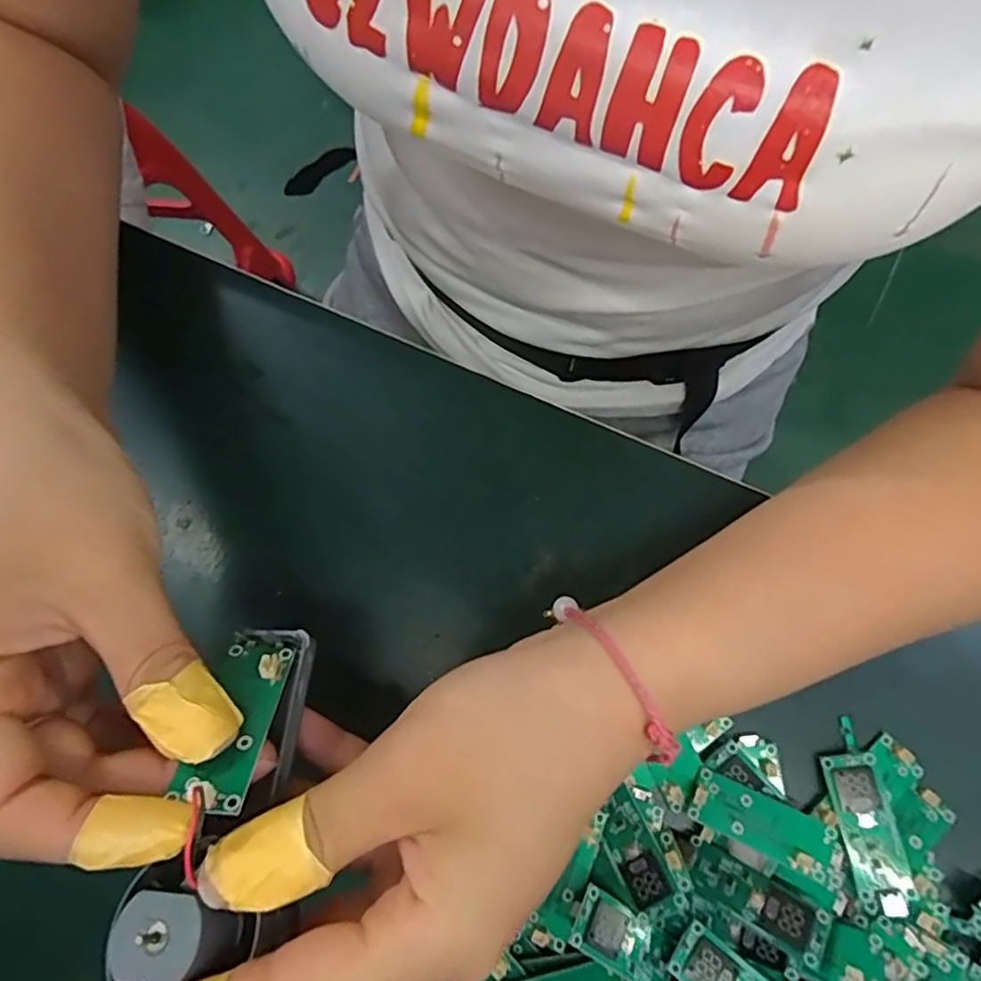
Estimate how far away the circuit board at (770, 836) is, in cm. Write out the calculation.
Endpoints: (697, 780), (843, 877)
Physical size ≈ 6.3 cm
Size in the image = √((843 - 697)² + (877 - 780)²) = 175 px
Focal length ≈ 630 px
Distance from the camera = focal length × physical size / size in the image = 630 × 6.3 / 175 = 22.7 cm
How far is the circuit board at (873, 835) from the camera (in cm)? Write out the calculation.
Endpoints: (847, 753), (894, 918)
Physical size ≈ 6.2 cm
Size in the image = √((894 - 847)² + (918 - 753)²) = 172 px
Distance from the camera = focal length × physical size / size in the image = 630 × 6.2 / 172 = 22.7 cm
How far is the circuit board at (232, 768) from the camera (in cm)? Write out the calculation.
Endpoints: (275, 632), (204, 810)
Physical size ≈ 5.0 cm
Size in the image = √((275 - 204)² + (810 - 632)²) = 192 px
Distance from the camera = focal length × physical size / size in the image = 630 × 5.0 / 192 = 16.4 cm
